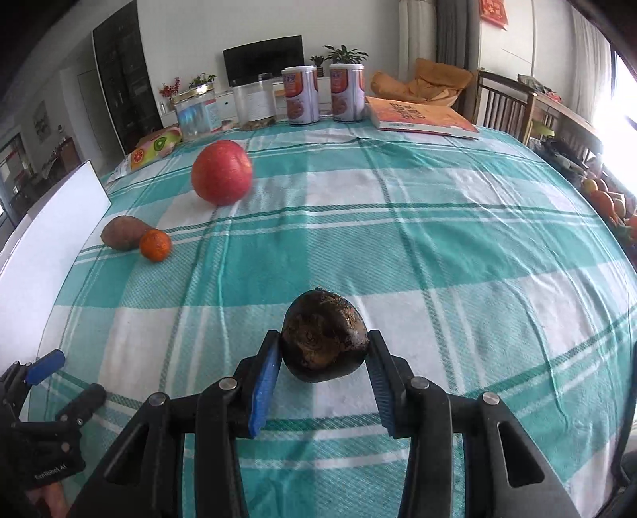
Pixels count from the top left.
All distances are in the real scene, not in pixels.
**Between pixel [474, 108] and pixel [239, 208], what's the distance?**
2429 mm or so.

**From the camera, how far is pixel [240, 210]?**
Estimated at 231 mm.

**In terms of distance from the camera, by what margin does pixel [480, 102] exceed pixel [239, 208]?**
Around 1172 mm deeper.

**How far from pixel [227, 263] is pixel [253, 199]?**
I'd say 90 mm.

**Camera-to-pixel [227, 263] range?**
It's 186 mm away.

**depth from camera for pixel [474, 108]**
Looks like 1529 mm.

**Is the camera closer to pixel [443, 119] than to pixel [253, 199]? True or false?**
false

